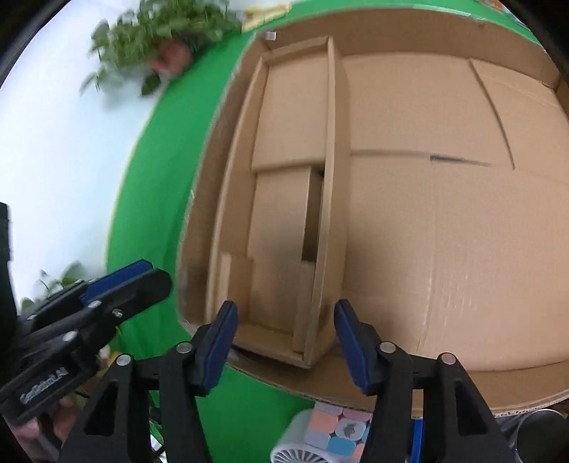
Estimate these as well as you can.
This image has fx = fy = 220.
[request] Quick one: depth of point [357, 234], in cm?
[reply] 14.6 centimeters.
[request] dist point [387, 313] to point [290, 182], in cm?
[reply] 11.5 centimeters.
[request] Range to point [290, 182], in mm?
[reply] 151 millimeters.
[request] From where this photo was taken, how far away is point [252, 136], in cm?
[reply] 16.0 centimeters.
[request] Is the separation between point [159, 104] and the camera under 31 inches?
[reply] Yes.
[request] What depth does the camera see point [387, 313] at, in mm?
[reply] 135 millimeters.
